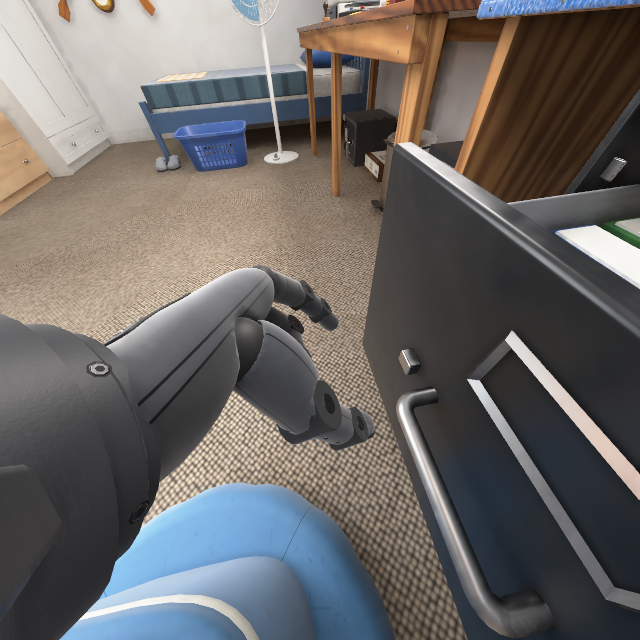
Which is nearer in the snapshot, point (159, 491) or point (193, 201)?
point (159, 491)

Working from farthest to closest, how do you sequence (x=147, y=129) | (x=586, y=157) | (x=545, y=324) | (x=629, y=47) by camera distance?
(x=147, y=129)
(x=586, y=157)
(x=629, y=47)
(x=545, y=324)

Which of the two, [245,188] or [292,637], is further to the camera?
[245,188]

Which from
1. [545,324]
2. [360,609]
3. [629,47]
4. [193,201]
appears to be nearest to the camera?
[545,324]

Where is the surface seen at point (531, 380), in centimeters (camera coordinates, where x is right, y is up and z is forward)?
(9.9, -2.8, 11.0)

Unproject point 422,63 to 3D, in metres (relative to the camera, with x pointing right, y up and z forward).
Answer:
(0.235, 0.587, 0.537)

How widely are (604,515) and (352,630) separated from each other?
17.00 inches

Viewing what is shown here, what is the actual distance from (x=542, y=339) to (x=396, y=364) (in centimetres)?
18.1

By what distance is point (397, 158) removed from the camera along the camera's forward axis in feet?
0.637

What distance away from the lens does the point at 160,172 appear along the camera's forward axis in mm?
2139

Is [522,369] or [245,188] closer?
[522,369]

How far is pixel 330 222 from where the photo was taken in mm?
1419

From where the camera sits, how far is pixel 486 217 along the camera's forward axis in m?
0.119

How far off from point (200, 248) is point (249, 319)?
143.4 cm

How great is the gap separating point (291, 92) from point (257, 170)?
2.612 feet

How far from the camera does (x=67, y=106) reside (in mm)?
2261

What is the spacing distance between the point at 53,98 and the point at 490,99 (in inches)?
140.41

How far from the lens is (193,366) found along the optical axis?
0.062m

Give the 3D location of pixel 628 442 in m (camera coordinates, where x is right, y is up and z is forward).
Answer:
(0.103, -0.041, 0.079)

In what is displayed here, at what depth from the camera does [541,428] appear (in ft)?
0.357

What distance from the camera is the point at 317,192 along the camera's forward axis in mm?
1698

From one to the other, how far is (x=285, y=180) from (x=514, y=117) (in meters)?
1.652

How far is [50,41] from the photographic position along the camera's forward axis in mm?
2198
